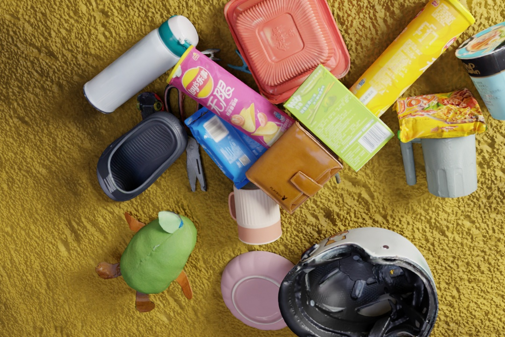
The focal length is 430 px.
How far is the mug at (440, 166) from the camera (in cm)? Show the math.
Edges: (403, 165), (476, 165)
True span across the line of sight: about 12.1 cm
Span in the image = 476 - 403 = 73 px
Depth = focal length * true span / span in the image = 430 * 12.1 / 73 = 71.3 cm
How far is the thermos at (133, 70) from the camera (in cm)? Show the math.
Edges: (91, 104), (193, 24)
True span across the line of sight: about 22.5 cm
Span in the image = sqrt((193 - 91)^2 + (104 - 24)^2) = 130 px
Depth = focal length * true span / span in the image = 430 * 22.5 / 130 = 74.4 cm
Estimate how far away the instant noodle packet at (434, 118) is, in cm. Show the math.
Edges: (397, 132), (484, 119)
True span across the line of sight: about 13.6 cm
Span in the image = sqrt((484 - 397)^2 + (132 - 119)^2) = 88 px
Depth = focal length * true span / span in the image = 430 * 13.6 / 88 = 66.5 cm
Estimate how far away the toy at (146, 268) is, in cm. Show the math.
Edges: (95, 267), (183, 267)
True span across the line of sight: about 18.1 cm
Span in the image = 183 - 95 = 88 px
Depth = focal length * true span / span in the image = 430 * 18.1 / 88 = 88.4 cm
